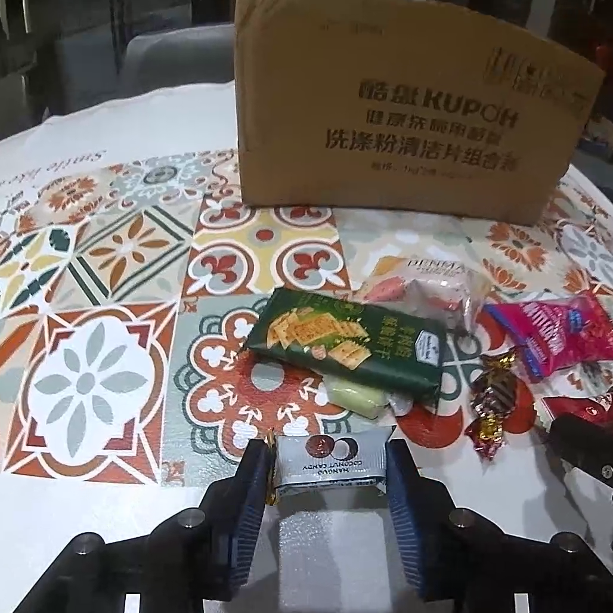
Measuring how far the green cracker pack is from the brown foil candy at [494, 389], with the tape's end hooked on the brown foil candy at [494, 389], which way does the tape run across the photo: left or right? Left
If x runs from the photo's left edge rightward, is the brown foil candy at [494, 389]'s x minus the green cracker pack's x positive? Yes
